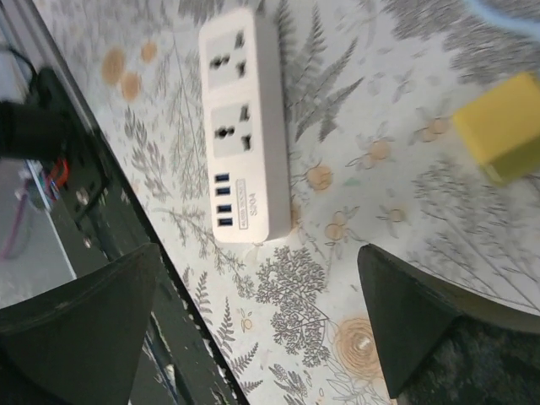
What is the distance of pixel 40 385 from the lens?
6.8cm

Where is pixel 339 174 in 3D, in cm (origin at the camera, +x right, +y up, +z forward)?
(4.7, 1.9, 24.9)

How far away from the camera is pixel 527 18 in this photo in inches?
7.36

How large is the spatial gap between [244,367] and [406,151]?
20.0 cm

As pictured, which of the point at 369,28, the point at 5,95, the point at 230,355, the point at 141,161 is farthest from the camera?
the point at 5,95

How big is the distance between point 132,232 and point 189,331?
0.372 ft

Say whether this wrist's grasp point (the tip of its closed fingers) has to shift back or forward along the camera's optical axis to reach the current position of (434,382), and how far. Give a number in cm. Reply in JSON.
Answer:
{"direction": "back", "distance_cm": 6.4}

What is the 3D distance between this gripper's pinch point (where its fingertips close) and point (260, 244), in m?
0.131

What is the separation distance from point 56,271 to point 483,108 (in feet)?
1.466

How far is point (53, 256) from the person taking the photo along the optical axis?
425 mm

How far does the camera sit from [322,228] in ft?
0.833

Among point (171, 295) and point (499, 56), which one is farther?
point (171, 295)

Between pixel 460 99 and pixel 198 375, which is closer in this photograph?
pixel 460 99

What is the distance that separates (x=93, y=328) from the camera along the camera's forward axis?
0.090 m

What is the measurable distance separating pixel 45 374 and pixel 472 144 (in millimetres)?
197

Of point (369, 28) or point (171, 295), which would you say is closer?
point (369, 28)

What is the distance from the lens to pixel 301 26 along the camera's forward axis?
0.874 ft

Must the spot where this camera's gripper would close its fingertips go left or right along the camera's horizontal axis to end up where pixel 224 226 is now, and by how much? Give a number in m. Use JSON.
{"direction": "left", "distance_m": 0.028}

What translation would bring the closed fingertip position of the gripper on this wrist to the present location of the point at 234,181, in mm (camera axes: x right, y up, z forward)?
(-20, 34, 106)

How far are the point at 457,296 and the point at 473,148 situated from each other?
12.2 cm

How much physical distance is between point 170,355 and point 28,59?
42.5 cm

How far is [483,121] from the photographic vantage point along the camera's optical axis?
0.184m

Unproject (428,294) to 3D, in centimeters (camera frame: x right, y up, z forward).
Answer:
(3.9, -2.3, 9.1)

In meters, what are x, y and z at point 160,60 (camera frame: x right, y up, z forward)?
(-0.103, 0.134, 0.342)

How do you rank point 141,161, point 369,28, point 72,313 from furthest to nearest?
point 141,161 > point 369,28 > point 72,313

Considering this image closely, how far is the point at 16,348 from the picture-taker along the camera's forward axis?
0.061 meters

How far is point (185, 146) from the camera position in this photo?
323 millimetres
